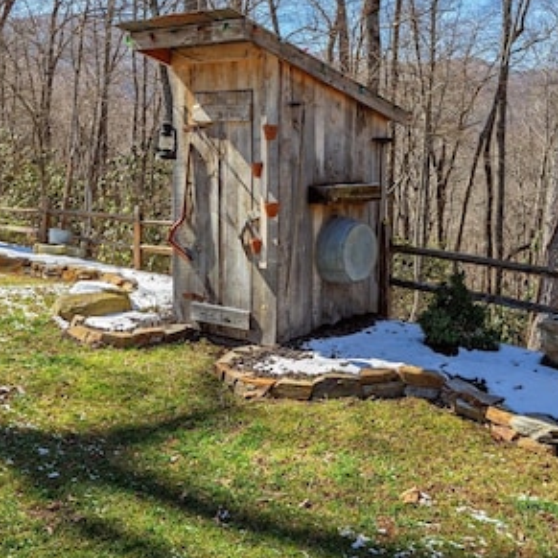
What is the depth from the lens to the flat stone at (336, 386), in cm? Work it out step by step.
Edge pixels: (312, 388), (361, 385)
True size across the line of sight ≈ 32.7 cm
Size in the image = √((361 − 312)² + (388 − 385)²) = 49 px
Focal length ≈ 660 px
Depth = focal length × true size ÷ size in the image = 660 × 32.7 ÷ 49 = 440.4 cm
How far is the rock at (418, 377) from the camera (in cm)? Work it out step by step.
Edge pixels: (397, 371), (445, 381)
True size across the line of sight ≈ 32.9 cm
Size in the image = √((445 − 397)² + (381 − 371)²) = 49 px
Depth = focal length × true size ÷ size in the image = 660 × 32.9 ÷ 49 = 443.1 cm
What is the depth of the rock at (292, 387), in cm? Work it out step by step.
Edge pixels: (271, 389), (312, 391)
True size across the line of sight ≈ 27.6 cm
Size in the image = √((312 − 271)² + (391 − 389)²) = 41 px
Depth = focal length × true size ÷ size in the image = 660 × 27.6 ÷ 41 = 444.3 cm
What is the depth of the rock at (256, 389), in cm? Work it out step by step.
Edge pixels: (232, 386), (274, 390)
True size across the line of sight ≈ 28.4 cm
Size in the image = √((274 − 232)² + (390 − 386)²) = 42 px
Depth = focal length × true size ÷ size in the image = 660 × 28.4 ÷ 42 = 446.3 cm
